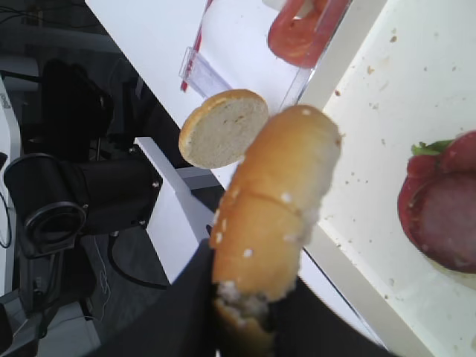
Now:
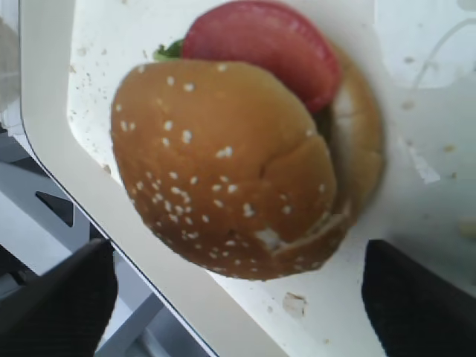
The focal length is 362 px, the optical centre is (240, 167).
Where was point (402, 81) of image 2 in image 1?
out of view
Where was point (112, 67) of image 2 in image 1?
[348, 146]
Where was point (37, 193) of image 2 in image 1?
[207, 228]
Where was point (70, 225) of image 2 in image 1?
hidden
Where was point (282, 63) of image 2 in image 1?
out of view
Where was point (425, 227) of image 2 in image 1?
out of view
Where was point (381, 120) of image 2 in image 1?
out of view
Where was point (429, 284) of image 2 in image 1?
on the gripper
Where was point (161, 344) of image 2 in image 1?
out of view
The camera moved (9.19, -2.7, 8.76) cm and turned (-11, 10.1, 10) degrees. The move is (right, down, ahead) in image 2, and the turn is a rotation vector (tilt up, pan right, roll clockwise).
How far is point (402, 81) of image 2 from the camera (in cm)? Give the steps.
Same point in image 1: out of view, so can't triangulate
Depth ~ 11.1 cm
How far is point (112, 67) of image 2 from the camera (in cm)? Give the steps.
Same point in image 1: (348, 146)
Lens distortion: small
With the camera's turn undone = (348, 146) rotated by (11, -10.1, -10) degrees = (273, 64)
Disparity in x = 273 - 112 = 161 px
Pixels from centre = 273 - 240 = 33 px
Depth = (focal length * move right - pixels from centre * move ahead) / disparity = (362 * 9.19 - 33 * 8.76) / 161 = (3326.78 - 289.08) / 161 = 3037.7 / 161 = 18.9 cm
